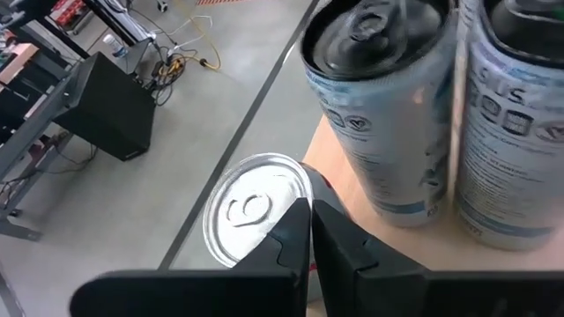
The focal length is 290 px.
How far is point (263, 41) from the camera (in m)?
2.22
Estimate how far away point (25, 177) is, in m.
2.12
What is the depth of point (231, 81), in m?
2.13
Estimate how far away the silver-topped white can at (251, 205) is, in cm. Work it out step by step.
True size: about 5.9 cm
Endpoints: (203, 229), (320, 174)
Size in the image = sqrt((320 - 203)^2 + (229 - 174)^2) = 129 px
Depth = focal length * true size / size in the image = 290 * 5.9 / 129 = 13.3 cm
